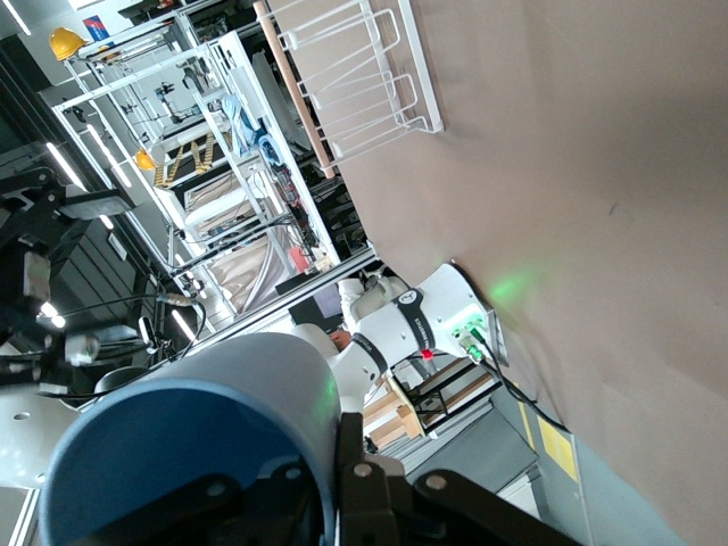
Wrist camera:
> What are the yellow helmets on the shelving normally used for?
Protecting people's heads
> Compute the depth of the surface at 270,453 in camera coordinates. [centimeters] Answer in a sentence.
The depth is 19.1 centimeters.
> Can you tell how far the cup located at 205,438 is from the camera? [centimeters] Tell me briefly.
18.2 centimeters or so.
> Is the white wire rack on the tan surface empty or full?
The part of the rack in view looks empty.
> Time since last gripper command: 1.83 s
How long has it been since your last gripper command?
It has been 1.83 s since the last gripper command.
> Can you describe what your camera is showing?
A tilted view of a workshop-like space shows a blue cup-like object by the black gripper, a white robot arm, a wide tan surface with a white wire rack on it, and metal shelving with yellow hard hats in the background.
